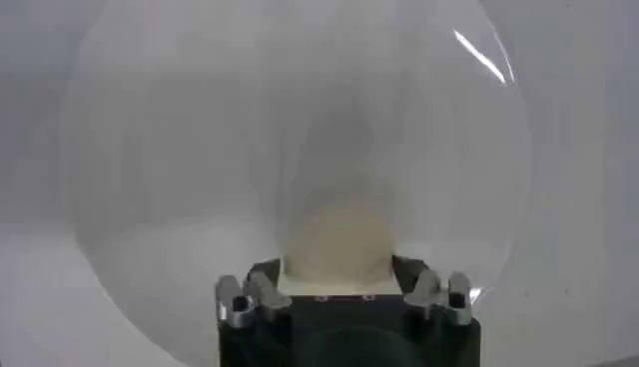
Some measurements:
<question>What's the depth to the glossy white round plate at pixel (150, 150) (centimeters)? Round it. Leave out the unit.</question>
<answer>21</answer>
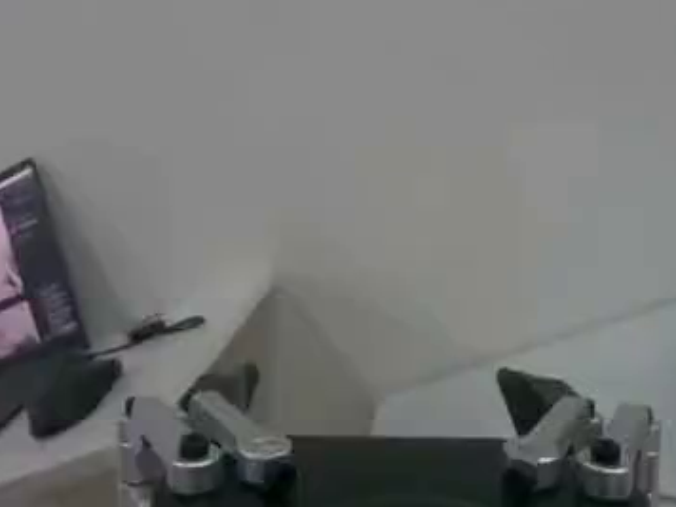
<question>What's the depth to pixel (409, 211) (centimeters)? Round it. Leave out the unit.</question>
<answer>73</answer>
